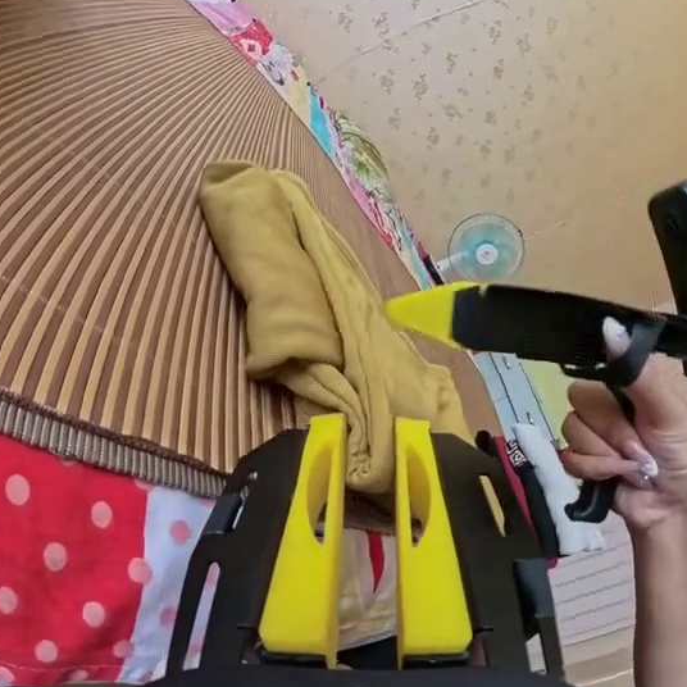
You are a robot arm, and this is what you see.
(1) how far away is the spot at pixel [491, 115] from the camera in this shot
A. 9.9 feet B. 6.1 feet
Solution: B. 6.1 feet
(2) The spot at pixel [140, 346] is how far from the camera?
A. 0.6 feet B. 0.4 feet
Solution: A. 0.6 feet
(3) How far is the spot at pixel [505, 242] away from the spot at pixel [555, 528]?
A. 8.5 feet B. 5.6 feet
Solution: B. 5.6 feet
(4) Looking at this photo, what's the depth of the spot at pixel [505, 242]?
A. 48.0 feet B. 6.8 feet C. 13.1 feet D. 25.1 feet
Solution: B. 6.8 feet
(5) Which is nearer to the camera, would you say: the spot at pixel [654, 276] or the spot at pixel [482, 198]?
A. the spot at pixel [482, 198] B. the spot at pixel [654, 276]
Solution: A. the spot at pixel [482, 198]
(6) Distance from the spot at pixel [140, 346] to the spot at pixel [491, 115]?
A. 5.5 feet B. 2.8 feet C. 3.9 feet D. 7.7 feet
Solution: D. 7.7 feet
